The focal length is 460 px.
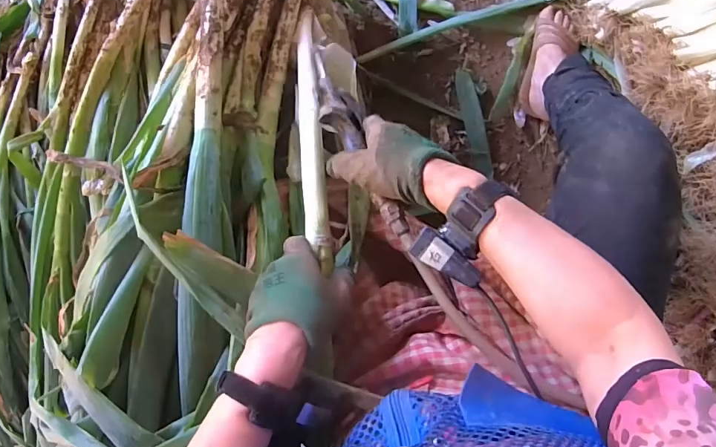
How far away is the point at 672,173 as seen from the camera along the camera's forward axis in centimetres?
35.4

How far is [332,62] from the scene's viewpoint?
23.43 inches

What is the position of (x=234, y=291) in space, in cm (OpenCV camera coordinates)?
(-12.0, 6.5, 43.2)

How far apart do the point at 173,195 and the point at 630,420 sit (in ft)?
1.537

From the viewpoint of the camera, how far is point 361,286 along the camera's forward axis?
1.776ft

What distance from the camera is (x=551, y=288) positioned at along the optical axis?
0.334 m

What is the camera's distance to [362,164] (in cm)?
43.3

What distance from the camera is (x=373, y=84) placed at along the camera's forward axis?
2.753 feet

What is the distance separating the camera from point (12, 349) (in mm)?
595

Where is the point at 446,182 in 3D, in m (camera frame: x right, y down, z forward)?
(0.077, -0.037, 0.393)

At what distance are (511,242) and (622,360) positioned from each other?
12.9cm

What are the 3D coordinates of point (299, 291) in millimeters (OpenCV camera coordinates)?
(-49, 57, 383)

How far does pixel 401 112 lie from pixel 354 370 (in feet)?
1.736

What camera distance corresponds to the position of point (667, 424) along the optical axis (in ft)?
0.651

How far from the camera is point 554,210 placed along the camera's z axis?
0.443 m

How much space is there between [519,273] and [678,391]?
0.532 feet
